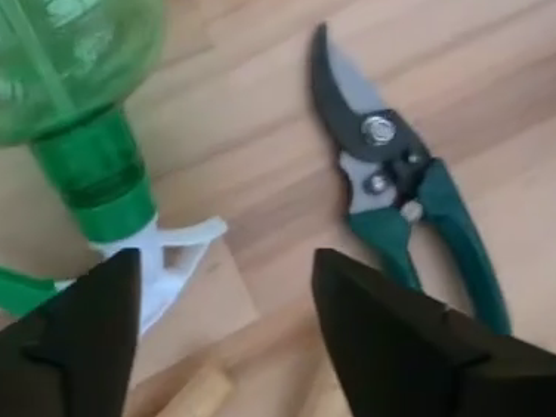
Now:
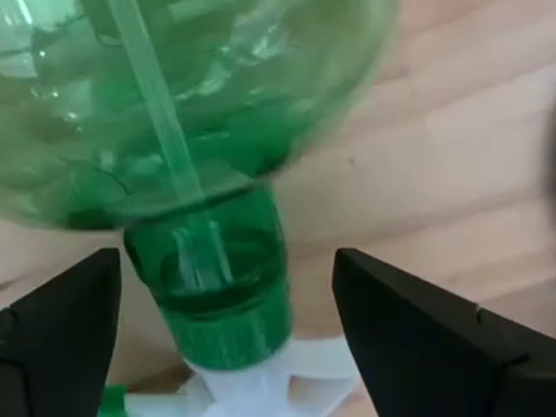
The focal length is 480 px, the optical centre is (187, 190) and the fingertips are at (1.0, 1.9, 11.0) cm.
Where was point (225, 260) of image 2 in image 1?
[99, 160]
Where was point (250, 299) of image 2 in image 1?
[122, 187]
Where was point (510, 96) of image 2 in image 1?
[278, 55]
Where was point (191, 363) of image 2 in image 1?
[91, 242]
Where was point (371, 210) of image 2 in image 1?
[201, 141]
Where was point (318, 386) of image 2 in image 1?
[183, 252]
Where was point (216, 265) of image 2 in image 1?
[94, 164]
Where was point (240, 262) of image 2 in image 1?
[109, 160]
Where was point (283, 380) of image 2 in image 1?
[158, 250]
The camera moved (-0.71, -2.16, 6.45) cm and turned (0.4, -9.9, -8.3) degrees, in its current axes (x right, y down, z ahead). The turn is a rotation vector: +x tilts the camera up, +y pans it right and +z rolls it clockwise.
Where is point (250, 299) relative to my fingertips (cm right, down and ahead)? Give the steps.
Match in image 1: (122, 187)
Lens distortion: small
Corrected for the turn = (122, 187) rotated by (-0.4, 9.9, 8.3) degrees = (206, 187)
Parallax in y = 187 - 299 = -112 px
Pixels from centre = 187 - 190 = -3 px
Depth = (focal length * move down - pixels from centre * move ahead) / parallax = (480 * (-2.16) - (-3) * 6.45) / (-112) = (-1036.8 - (-19.35)) / (-112) = -1017.45 / (-112) = 9.1 cm
Right of the camera = (x - centre x) * depth / focal length = (250 - 187) * 9.1 / 480 = 1.2 cm
Down from the camera = (y - centre y) * depth / focal length = (299 - 190) * 9.1 / 480 = 2.1 cm
Offset = (right, down, depth) - fingertips = (1.2, 2.1, 9.1) - (1.0, 1.9, 11.0) = (0.2, 0.2, -1.9) cm
Between the fingers? yes
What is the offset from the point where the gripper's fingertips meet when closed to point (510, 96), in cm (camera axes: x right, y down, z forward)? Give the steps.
Match in image 1: (278, 55)
Lens distortion: small
Corrected for the turn = (278, 55) rotated by (-0.4, 9.9, 8.3) degrees = (387, 73)
Parallax in x = 387 - 510 = -123 px
Pixels from centre = 387 - 187 = 200 px
Depth = (focal length * move right - pixels from centre * move ahead) / parallax = (480 * (-0.71) - 200 * 6.45) / (-123) = (-340.8 - 1290) / (-123) = -1630.8 / (-123) = 13.3 cm
Right of the camera ≈ 9.1 cm
Down from the camera ≈ -2.6 cm
Offset = (right, down, depth) - fingertips = (9.1, -2.6, 13.3) - (1.0, 1.9, 11.0) = (8.1, -4.5, 2.3) cm
Between the fingers? no
